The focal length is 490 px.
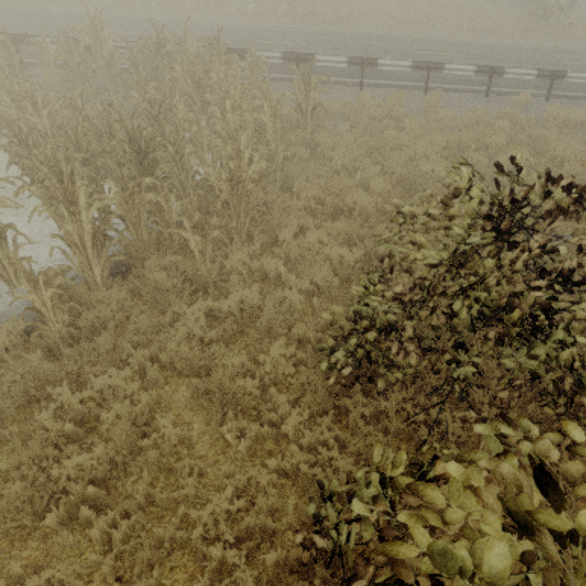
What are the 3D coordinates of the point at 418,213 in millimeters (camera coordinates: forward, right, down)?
(5116, 1367, -856)

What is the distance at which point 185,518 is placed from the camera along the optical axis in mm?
5097

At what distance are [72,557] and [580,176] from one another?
11.7m

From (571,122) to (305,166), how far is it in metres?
8.25

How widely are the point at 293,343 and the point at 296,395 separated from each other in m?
0.91

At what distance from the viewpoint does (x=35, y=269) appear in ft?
28.5

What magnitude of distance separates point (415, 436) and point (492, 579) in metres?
4.23

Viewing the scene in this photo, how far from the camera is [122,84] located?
1378 cm

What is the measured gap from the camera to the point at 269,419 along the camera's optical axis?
19.0 ft

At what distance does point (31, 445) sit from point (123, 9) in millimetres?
22545

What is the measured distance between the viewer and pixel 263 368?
633 centimetres

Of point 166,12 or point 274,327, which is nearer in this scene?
point 274,327

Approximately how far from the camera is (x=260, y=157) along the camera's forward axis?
996cm

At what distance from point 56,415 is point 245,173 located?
4.73 metres

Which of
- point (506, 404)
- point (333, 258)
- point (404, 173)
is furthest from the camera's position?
point (404, 173)

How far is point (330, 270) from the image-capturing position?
7723 millimetres

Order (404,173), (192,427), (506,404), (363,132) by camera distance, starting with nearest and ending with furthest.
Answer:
(506,404) < (192,427) < (404,173) < (363,132)

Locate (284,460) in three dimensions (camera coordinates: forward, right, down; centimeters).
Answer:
(525, -6, 181)

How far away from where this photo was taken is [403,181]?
10.1 meters

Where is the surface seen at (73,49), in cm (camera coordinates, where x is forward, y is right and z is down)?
(1329, -539, -611)

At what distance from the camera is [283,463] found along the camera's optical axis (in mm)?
5280

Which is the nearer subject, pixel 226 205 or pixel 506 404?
pixel 506 404

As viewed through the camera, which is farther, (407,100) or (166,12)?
(166,12)
